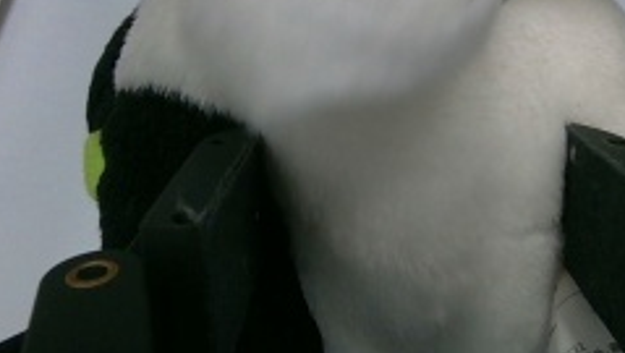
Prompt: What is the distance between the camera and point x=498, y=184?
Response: 9 centimetres

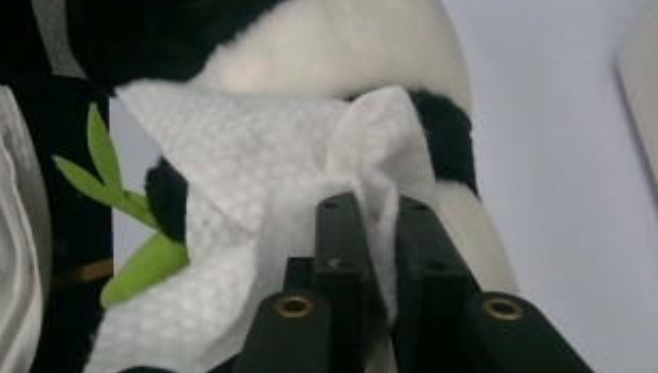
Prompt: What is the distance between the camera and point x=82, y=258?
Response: 34 centimetres

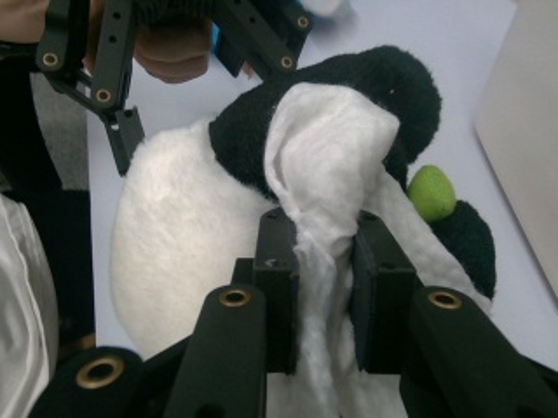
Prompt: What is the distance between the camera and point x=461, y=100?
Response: 36 centimetres

